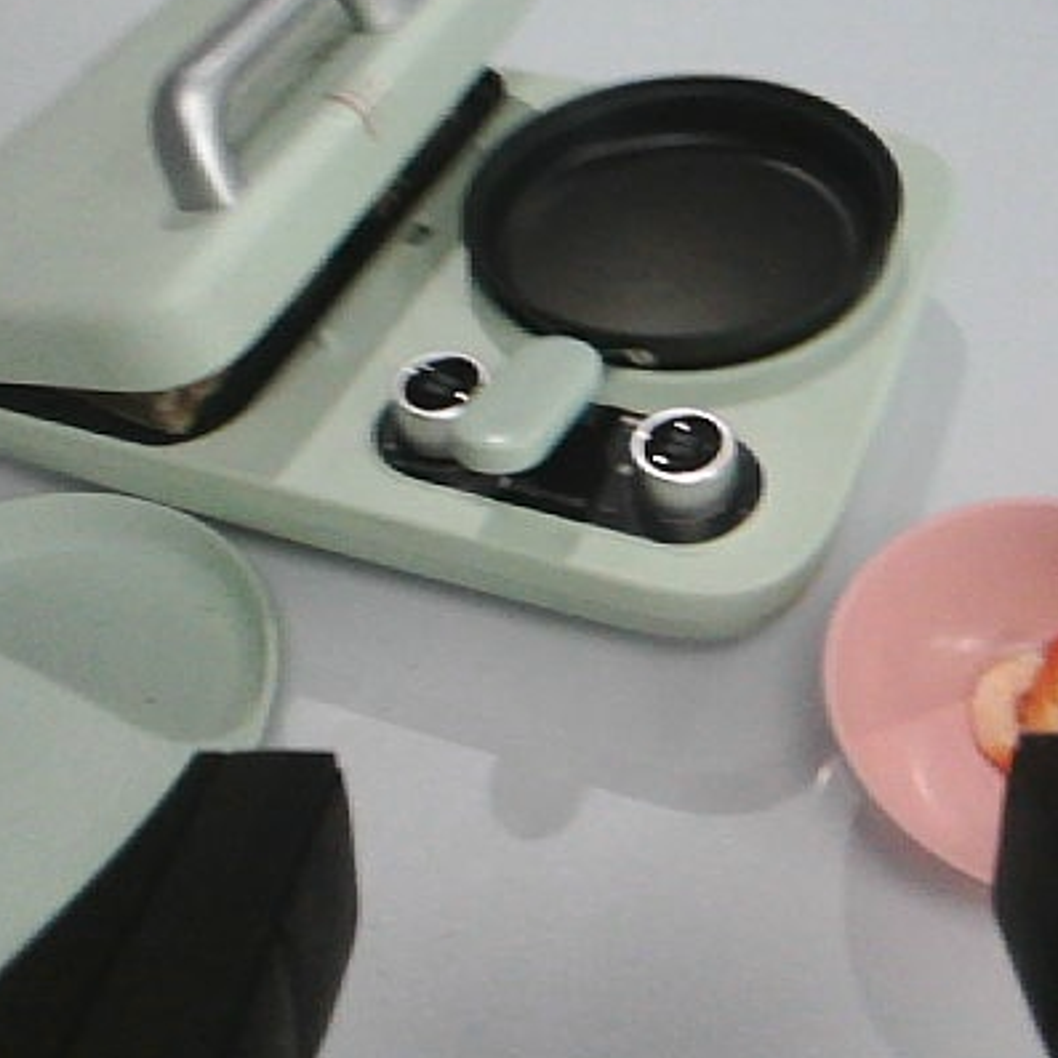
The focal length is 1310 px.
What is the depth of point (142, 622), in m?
0.459
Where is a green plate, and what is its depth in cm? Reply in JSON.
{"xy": [17, 670], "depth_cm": 45.0}
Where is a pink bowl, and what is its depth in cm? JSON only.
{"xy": [982, 579], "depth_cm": 40.9}
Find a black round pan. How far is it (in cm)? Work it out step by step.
Location: (672, 219)
Endpoints: (465, 222), (894, 222)
Size in the image = 894 - 465 = 429 px
True size ≈ 15.8 cm
Depth = focal length × true size / size in the image = 1310 × 15.8 / 429 = 48.2 cm
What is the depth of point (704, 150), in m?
0.544
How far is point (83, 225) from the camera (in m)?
0.432
